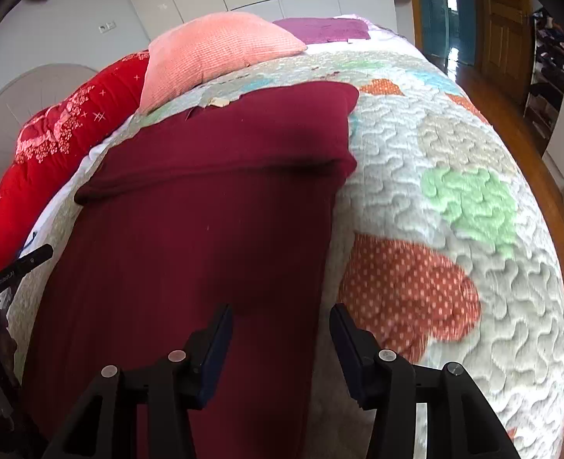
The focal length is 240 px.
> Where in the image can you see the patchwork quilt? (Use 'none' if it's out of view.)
(450, 137)
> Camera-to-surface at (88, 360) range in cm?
around 12.2 cm
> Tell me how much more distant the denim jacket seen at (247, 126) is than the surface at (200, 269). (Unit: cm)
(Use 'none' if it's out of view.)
none
